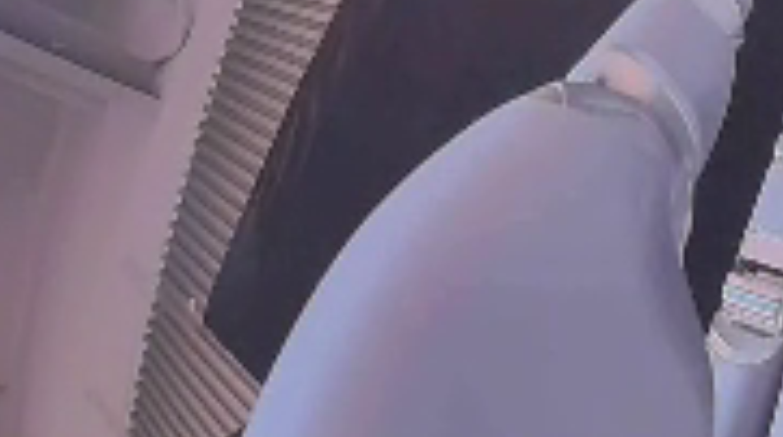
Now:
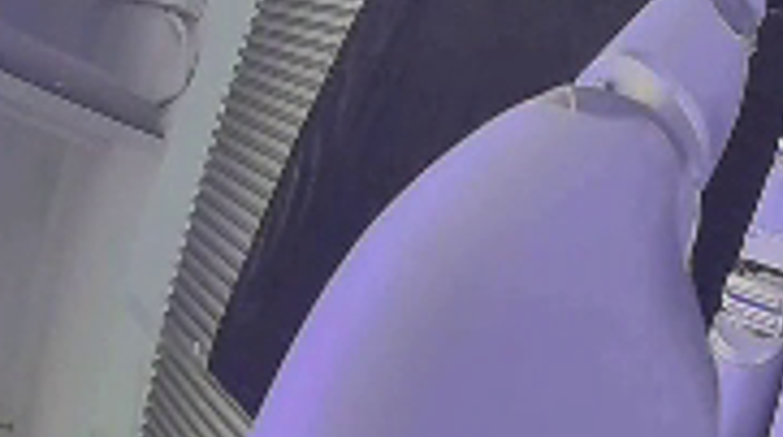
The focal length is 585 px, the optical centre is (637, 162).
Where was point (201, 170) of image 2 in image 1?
[196, 129]
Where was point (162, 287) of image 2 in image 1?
[157, 246]
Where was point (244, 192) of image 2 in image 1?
[239, 149]
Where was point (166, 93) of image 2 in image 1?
[162, 53]
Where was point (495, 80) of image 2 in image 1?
[491, 39]
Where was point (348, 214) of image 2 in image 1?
[344, 170]
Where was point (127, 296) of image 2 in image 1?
[122, 255]
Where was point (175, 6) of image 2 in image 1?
out of view
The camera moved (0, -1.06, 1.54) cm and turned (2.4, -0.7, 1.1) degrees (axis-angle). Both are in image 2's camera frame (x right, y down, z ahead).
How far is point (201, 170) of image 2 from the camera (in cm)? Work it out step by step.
Same point in image 1: (196, 129)
Lens distortion: too large to triangulate
Depth ≈ 132.9 cm
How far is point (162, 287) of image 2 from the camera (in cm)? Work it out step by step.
Same point in image 1: (157, 246)
Lens distortion: too large to triangulate
Depth ≈ 126.4 cm
